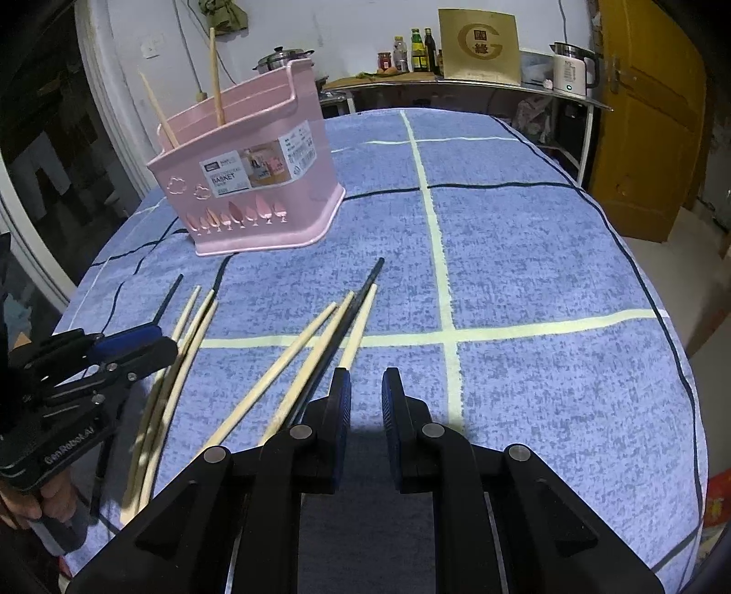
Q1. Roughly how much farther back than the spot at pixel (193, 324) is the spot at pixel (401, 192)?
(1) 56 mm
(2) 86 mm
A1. 1

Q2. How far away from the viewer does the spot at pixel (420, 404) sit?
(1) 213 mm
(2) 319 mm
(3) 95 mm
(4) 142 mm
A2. 3

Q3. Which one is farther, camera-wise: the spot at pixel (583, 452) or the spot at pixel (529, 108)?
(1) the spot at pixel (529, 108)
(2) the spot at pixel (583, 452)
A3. 1

